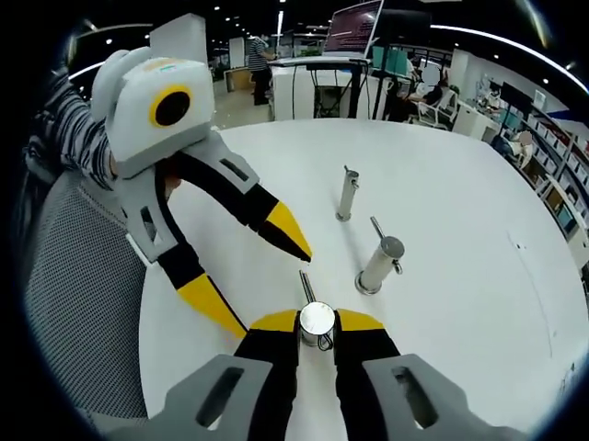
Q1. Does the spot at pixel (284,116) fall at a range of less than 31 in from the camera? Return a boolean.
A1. False

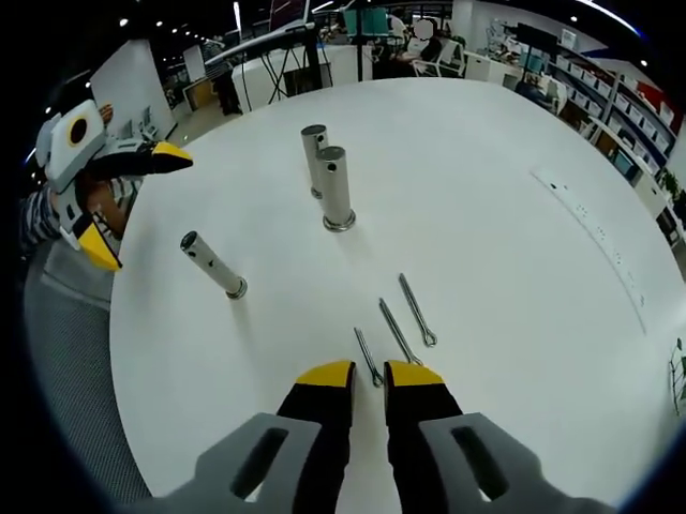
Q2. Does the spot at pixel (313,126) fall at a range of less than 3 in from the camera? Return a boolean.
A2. False

